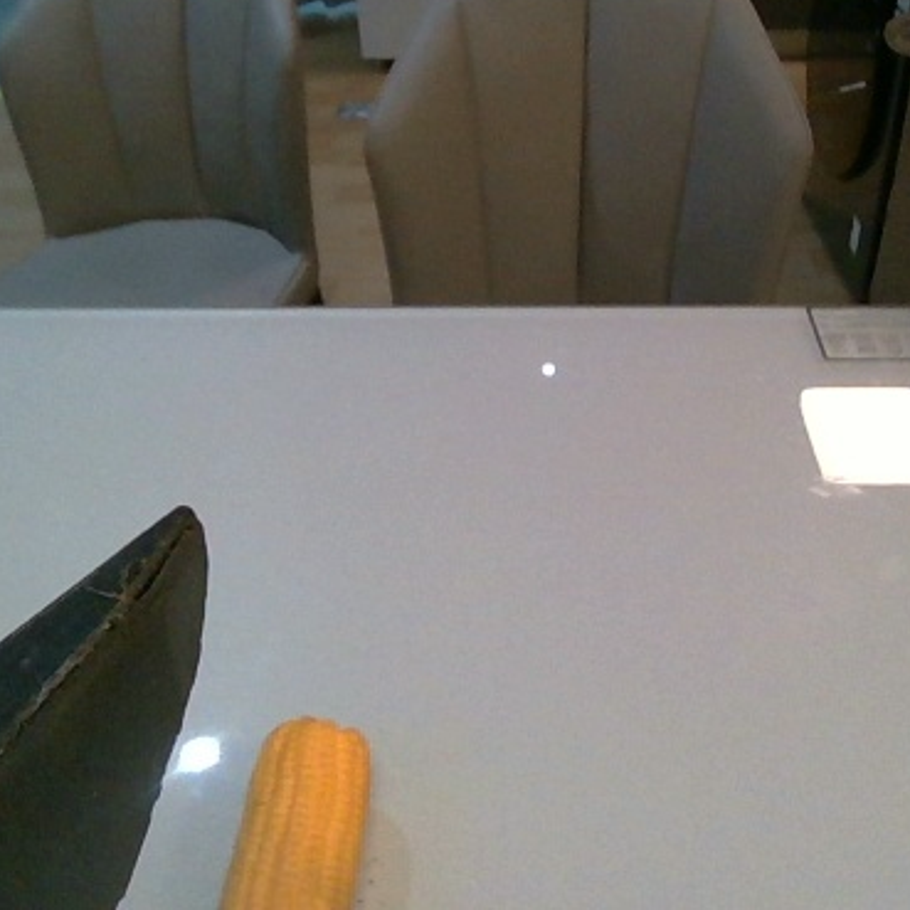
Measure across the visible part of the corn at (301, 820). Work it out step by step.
Actual span: about 4.9 cm
Edge pixels: (246, 808), (366, 834)
Apparent span = sqrt((366 - 246)^2 + (834 - 808)^2) = 123 px
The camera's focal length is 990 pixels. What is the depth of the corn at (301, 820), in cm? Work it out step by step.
Distance = focal length * actual span / apparent span = 990 * 4.9 / 123 = 39.4 cm
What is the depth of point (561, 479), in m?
0.65
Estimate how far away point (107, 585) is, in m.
0.09
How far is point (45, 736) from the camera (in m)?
0.07
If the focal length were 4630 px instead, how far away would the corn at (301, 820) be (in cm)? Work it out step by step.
Distance = focal length * actual span / apparent span = 4630 * 4.9 / 123 = 184.4 cm
